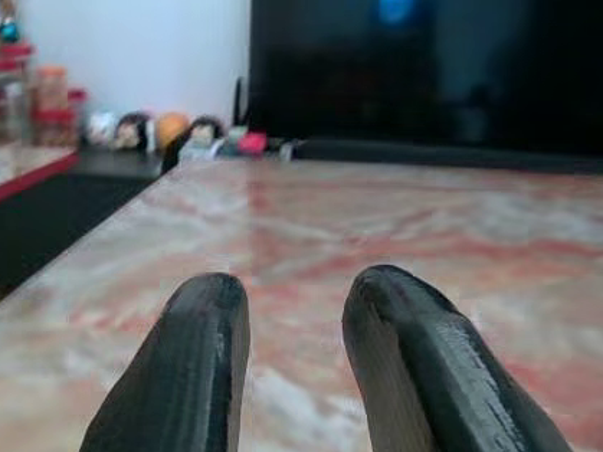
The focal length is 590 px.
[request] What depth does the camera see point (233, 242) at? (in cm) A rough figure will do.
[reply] It's 56 centimetres away.
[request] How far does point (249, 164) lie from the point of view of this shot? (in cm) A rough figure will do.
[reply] Looks like 90 centimetres.
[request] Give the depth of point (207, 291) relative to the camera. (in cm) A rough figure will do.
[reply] About 9 centimetres from the camera.
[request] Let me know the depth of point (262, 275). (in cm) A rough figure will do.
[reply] 48 centimetres from the camera.
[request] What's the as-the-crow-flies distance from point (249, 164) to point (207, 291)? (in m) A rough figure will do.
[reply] approx 0.82 metres
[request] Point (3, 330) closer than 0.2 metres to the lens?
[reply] No.
